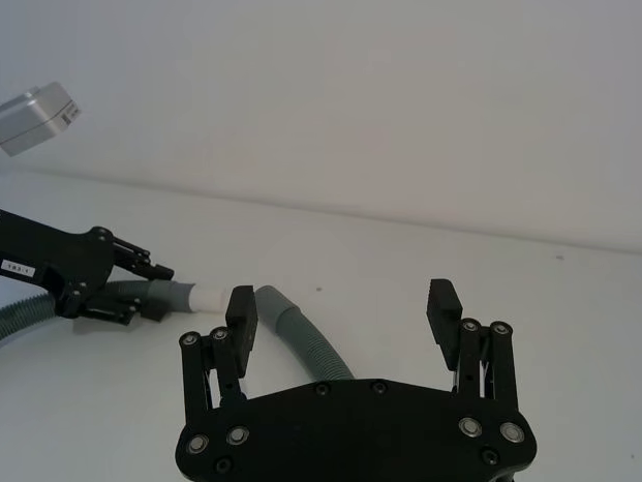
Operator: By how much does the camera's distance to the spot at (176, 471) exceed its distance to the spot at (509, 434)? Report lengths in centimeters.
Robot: around 14.0 centimeters
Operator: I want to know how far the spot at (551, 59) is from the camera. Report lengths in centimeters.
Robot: around 34.3 centimeters
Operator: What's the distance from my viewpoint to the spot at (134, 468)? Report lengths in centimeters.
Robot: around 24.3 centimeters
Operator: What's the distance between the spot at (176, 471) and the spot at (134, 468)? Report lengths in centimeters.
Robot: around 2.5 centimeters
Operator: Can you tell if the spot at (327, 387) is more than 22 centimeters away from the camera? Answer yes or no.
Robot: no
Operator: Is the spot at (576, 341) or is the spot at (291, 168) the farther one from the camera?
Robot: the spot at (291, 168)
